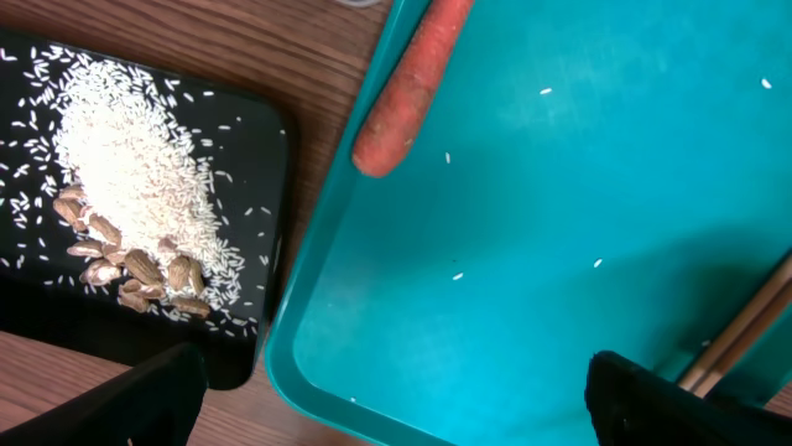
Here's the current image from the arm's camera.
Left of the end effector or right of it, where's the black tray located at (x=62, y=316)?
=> Pretty sure it's left.
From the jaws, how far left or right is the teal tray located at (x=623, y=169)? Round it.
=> 13 centimetres to the right or so.
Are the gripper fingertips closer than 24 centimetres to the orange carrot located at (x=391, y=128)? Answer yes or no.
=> Yes
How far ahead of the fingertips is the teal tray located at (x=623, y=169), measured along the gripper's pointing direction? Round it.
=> Estimated 14 centimetres.
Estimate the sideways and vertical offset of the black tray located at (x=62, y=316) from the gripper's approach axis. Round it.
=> You'd move 23 centimetres to the left and 11 centimetres down.
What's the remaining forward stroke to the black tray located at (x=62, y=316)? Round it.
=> Roughly 15 centimetres.
